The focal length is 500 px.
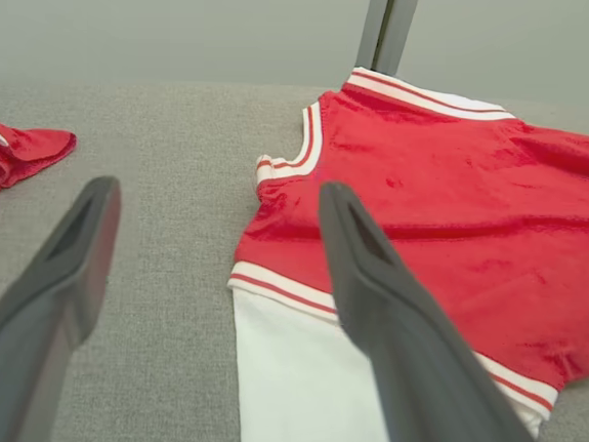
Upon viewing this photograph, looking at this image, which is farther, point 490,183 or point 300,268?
point 490,183

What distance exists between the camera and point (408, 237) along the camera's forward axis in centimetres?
33.2

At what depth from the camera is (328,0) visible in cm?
83.0

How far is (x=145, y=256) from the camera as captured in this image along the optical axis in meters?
0.287

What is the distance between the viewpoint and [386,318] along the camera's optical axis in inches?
3.21

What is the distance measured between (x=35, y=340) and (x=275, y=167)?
266 millimetres

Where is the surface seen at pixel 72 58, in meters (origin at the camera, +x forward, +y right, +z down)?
(0.801, -0.385, -0.283)

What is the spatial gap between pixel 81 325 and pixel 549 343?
0.833 feet

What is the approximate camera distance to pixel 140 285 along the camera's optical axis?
27.1 centimetres

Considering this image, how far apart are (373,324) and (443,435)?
2.1 cm

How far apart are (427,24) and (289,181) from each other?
69.0 centimetres

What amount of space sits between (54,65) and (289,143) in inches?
23.52

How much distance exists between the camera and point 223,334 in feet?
0.857

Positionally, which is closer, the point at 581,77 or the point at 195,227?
the point at 195,227

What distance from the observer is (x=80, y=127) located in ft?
1.265

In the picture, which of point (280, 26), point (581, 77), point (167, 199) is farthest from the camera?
point (581, 77)

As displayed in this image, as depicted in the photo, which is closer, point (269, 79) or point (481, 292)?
point (481, 292)

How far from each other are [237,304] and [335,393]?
6.5 cm

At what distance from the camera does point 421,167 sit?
40.1 cm

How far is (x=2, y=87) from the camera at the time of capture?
43.7 cm

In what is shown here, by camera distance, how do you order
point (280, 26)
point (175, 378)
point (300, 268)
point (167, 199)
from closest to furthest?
point (175, 378) → point (300, 268) → point (167, 199) → point (280, 26)

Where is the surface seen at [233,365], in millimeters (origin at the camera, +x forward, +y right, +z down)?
(250, -30, 70)

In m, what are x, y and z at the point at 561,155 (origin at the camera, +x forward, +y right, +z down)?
(0.433, 0.211, -0.054)
